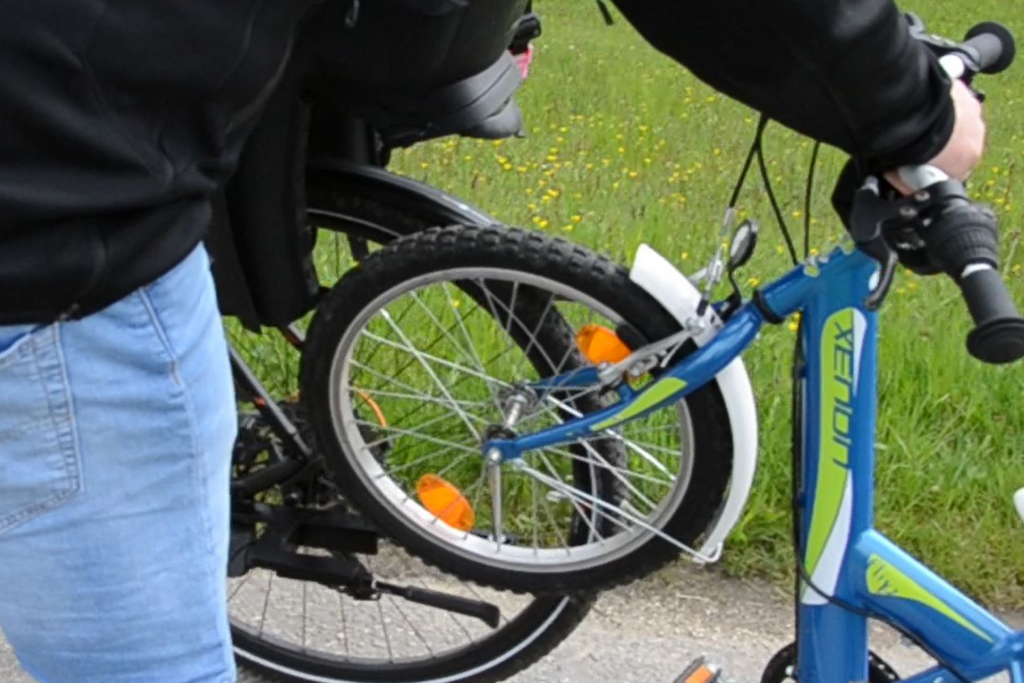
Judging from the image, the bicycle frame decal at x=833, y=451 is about 0.3 meters long.
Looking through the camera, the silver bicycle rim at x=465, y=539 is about 2.1 meters away.
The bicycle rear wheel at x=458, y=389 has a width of 0.5 meters.
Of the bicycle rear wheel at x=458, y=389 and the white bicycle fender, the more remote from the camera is the bicycle rear wheel.
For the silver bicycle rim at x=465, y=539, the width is 0.4 meters.
